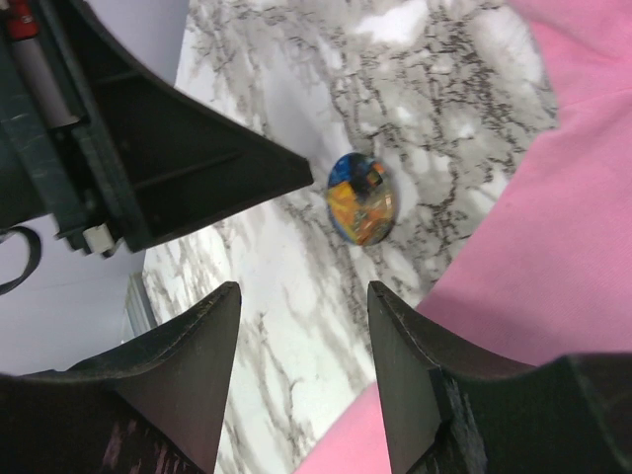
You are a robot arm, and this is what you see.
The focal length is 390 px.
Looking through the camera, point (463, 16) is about 140mm away.
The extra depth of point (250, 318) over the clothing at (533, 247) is 162mm.
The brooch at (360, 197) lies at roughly 178mm from the camera.
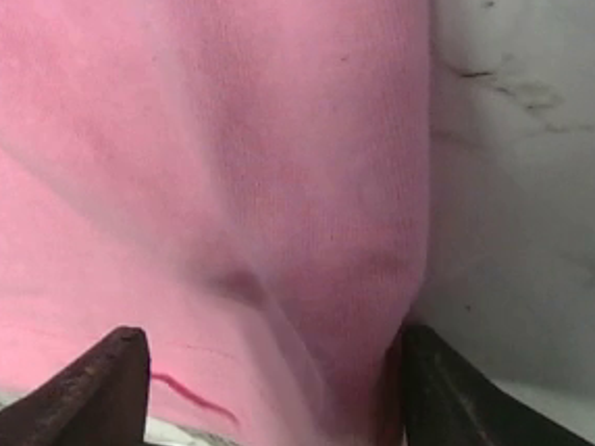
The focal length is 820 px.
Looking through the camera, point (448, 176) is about 127mm away.
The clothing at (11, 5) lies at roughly 147mm from the camera.
